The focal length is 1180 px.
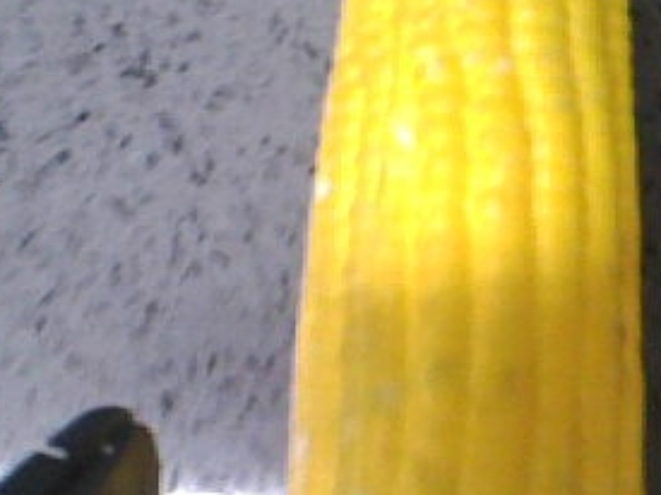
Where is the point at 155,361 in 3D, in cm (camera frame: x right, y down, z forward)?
(-2.9, 1.9, 20.8)

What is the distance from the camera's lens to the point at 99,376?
0.209 m

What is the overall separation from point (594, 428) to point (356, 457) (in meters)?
0.032

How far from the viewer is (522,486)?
151 mm

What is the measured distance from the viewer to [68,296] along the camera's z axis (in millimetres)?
211

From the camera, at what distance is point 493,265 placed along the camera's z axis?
6.08 inches

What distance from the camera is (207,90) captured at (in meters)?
0.208

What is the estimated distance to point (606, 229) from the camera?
0.159m

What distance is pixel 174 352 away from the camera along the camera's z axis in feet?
0.680

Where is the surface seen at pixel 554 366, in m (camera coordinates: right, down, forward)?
(0.029, 0.016, 0.153)

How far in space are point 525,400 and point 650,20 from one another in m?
0.078

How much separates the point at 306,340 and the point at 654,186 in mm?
66

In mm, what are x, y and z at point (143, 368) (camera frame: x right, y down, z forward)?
(-31, 20, 208)

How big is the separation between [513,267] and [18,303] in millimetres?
95

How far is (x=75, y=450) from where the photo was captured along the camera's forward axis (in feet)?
0.353

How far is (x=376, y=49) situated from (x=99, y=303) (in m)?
0.073

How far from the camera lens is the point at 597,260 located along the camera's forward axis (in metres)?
0.158
